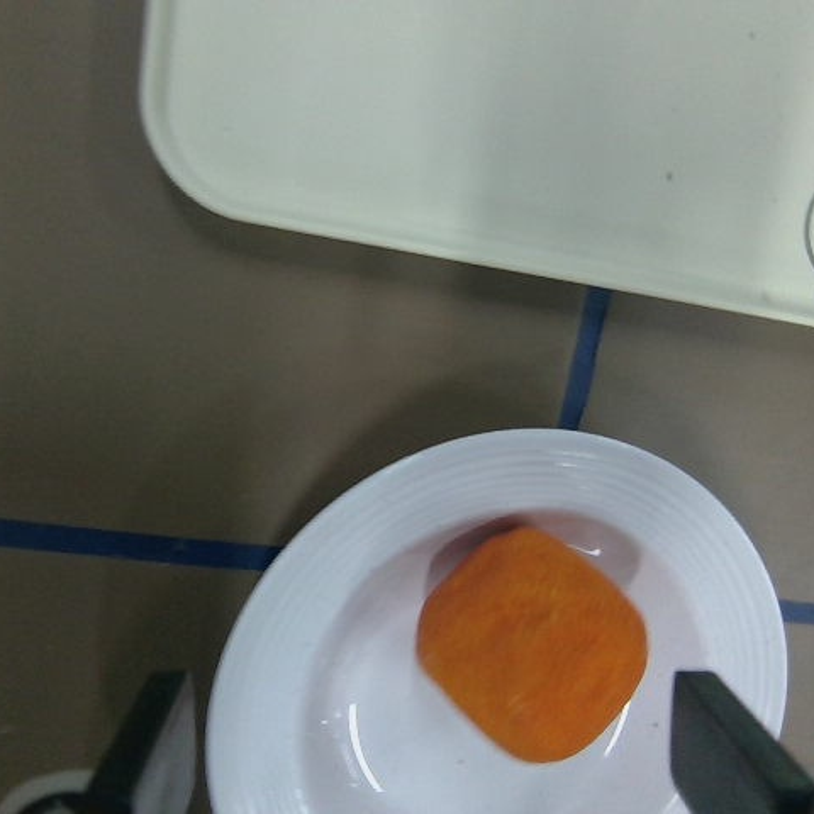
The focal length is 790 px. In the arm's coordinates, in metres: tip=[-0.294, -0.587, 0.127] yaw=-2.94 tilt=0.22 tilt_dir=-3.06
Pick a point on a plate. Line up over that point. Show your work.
Plate: at (331, 721)
Going straight down, the gripper lands at: (334, 540)
Offset right in the picture ≈ -0.001 m
Offset up in the picture ≈ -0.073 m
Picture right, in the arm's axes = (cos(yaw), sin(yaw)) = (cos(-2.94), sin(-2.94)) = (-0.980, -0.200)
Picture up, in the arm's axes = (-sin(yaw), cos(yaw)) = (0.200, -0.980)
Move = offset right × picture right + offset up × picture up = -0.001 × (-0.980, -0.200) + (-0.073) × (0.200, -0.980) = (-0.014, 0.072) m
Goal = tip + move = (-0.294, -0.587) + (-0.014, 0.072) = (-0.308, -0.515) m
Distance to move = √((-0.014)² + 0.072²) = 0.073 m
Already lined up (within 0.02 m)? 0.073 ≥ 0.02, so no
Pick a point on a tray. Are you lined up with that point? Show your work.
Tray: at (696, 151)
Going straight down, the gripper lands at: (334, 540)
Offset right in the picture ≈ 0.145 m
Offset up in the picture ≈ 0.133 m
Picture right, in the arm's axes = (cos(yaw), sin(yaw)) = (cos(-2.94), sin(-2.94)) = (-0.980, -0.200)
Picture up, in the arm's axes = (-sin(yaw), cos(yaw)) = (0.200, -0.980)
Move = offset right × picture right + offset up × picture up = 0.145 × (-0.980, -0.200) + 0.133 × (0.200, -0.980) = (-0.115, -0.159) m
Goal = tip + move = (-0.294, -0.587) + (-0.115, -0.159) = (-0.409, -0.746) m
Distance to move = √((-0.115)² + (-0.159)²) = 0.196 m
Lined up (within 0.02 m)? 0.196 ≥ 0.02, so no
